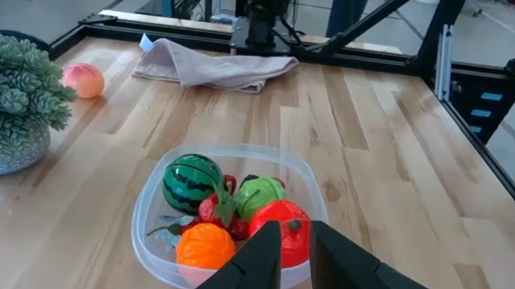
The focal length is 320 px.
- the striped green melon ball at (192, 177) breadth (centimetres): 5.8
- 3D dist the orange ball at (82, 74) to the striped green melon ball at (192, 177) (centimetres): 31.5
